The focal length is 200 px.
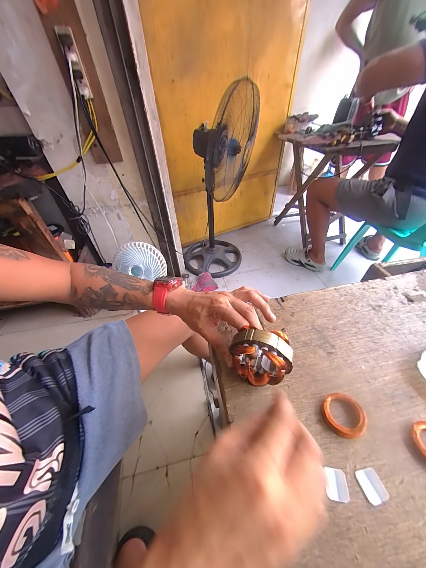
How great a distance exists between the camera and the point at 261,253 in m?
1.594

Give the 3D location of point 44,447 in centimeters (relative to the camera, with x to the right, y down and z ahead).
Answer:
(-22.7, 22.0, 27.0)

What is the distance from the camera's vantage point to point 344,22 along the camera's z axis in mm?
1176

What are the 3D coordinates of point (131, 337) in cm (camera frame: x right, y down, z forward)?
(-18.7, 12.2, 46.0)

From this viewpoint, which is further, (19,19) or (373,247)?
(373,247)

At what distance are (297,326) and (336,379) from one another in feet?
0.291

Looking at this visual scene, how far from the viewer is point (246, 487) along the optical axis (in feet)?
0.438

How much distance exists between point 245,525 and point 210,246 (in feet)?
4.638

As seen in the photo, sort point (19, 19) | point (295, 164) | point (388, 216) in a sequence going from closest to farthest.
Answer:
1. point (19, 19)
2. point (388, 216)
3. point (295, 164)

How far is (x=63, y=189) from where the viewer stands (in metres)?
0.793

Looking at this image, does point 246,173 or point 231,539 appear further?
point 246,173

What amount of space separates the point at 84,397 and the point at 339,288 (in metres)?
0.516

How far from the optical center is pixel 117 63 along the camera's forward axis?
642 millimetres

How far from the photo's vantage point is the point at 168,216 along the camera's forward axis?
3.014 feet

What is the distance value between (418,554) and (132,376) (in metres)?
0.438

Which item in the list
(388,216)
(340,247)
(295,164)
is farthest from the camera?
(295,164)

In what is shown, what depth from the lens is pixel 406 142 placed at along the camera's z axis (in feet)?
3.020

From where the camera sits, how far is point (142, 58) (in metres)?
0.669

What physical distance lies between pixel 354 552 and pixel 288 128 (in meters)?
1.728

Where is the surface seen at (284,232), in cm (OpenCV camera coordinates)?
(63.6, -45.5, 177.6)

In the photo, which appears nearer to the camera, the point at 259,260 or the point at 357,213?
the point at 357,213

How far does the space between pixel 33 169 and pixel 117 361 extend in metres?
0.797

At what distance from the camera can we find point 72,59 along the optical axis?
1.779 feet
